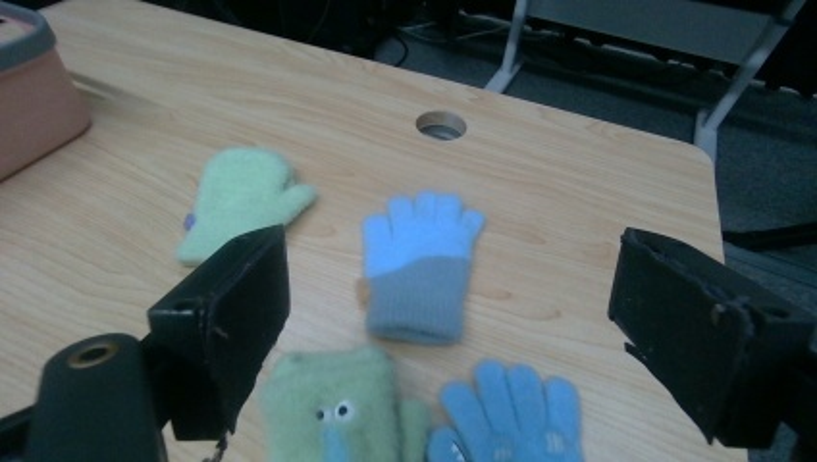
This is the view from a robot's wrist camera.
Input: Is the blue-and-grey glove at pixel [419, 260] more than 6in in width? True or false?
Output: false
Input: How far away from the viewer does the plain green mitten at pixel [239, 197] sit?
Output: I'd say 303mm.
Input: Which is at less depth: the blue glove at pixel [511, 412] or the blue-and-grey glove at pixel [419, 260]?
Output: That's the blue glove.
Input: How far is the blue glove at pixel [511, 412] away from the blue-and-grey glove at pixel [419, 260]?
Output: It comes to 108mm.
